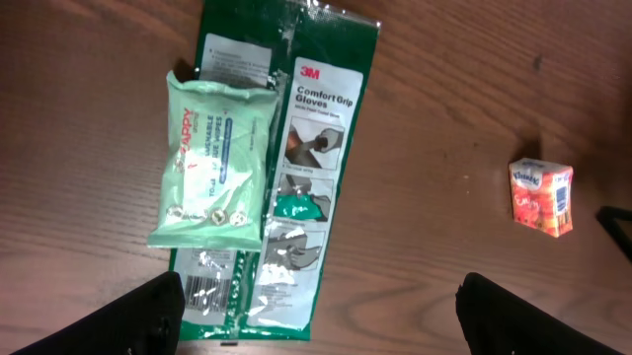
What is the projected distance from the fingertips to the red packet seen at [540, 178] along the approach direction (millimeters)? Around 216 mm forward.
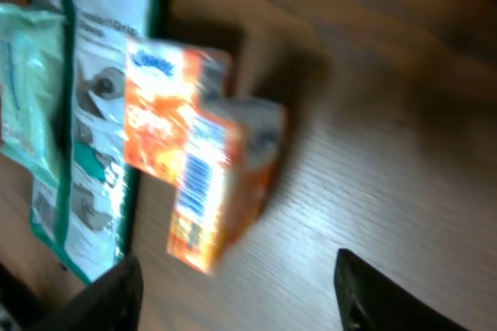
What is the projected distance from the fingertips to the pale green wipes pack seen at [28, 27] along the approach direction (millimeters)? Around 152 mm forward.
